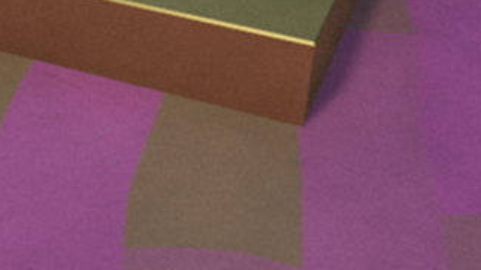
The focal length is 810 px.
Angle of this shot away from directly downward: 51 deg
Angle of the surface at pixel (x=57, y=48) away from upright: 0 deg
